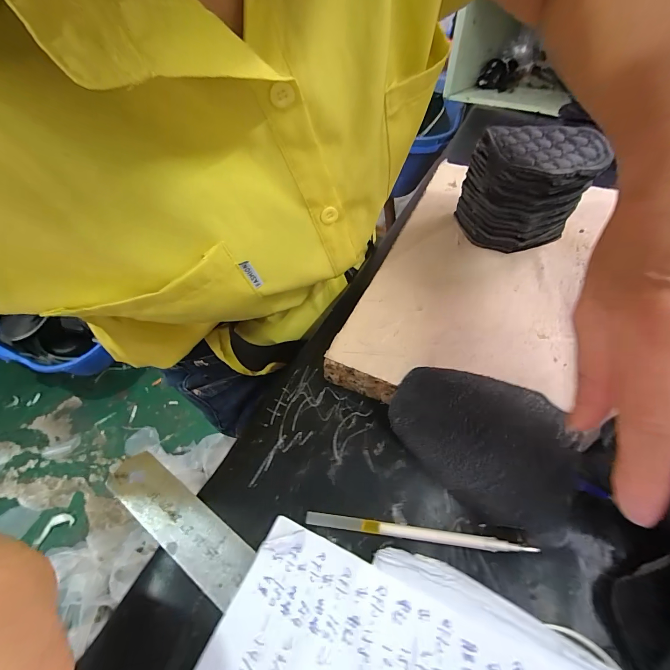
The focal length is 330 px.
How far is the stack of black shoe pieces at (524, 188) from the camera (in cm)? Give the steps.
Endpoints: (468, 166), (611, 165)
Actual span ≈ 13.3 cm
Span in the image = √((611 - 468)² + (166 - 165)²) = 143 px
Depth = focal length × actual span / span in the image = 330 × 13.3 / 143 = 30.7 cm
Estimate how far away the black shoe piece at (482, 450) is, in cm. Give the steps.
Endpoints: (387, 414), (578, 469)
Actual span ≈ 11.8 cm
Span in the image = √((578 - 387)² + (469 - 414)²) = 199 px
Depth = focal length × actual span / span in the image = 330 × 11.8 / 199 = 19.6 cm
